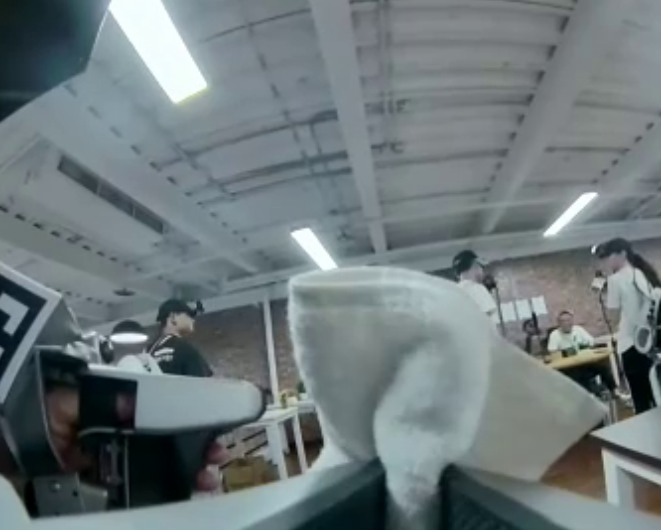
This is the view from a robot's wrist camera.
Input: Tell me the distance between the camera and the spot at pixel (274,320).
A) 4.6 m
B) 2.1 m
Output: A
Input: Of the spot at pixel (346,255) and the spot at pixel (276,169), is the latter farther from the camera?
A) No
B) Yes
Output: A
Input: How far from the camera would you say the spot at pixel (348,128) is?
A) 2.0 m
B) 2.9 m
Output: A
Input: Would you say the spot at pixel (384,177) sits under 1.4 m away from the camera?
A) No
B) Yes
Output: A
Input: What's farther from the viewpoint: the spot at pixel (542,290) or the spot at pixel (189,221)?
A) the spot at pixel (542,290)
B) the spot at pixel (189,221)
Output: A
